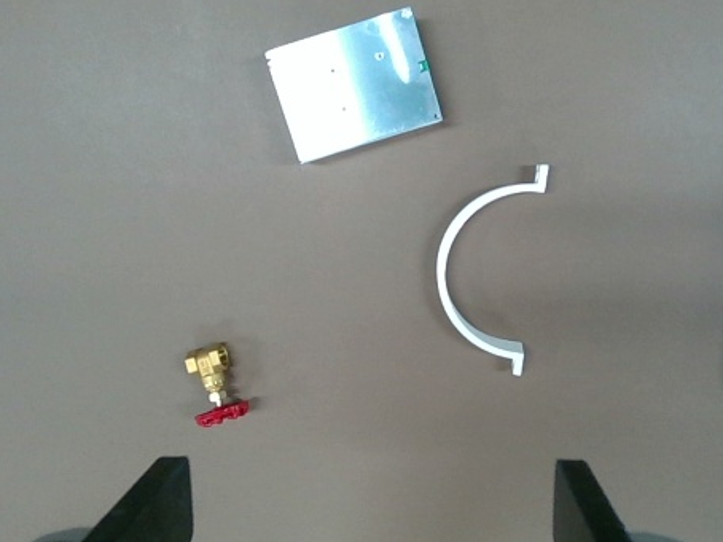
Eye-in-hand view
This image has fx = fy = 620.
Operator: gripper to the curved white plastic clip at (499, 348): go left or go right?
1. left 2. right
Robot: 2
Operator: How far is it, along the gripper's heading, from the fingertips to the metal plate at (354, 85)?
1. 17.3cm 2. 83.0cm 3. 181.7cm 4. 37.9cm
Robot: 4
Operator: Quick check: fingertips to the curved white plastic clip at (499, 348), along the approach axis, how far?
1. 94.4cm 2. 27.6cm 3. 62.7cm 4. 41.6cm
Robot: 4
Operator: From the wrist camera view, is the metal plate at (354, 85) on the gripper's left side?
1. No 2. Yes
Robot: 2
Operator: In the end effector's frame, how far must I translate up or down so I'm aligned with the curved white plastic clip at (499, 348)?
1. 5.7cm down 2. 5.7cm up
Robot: 1
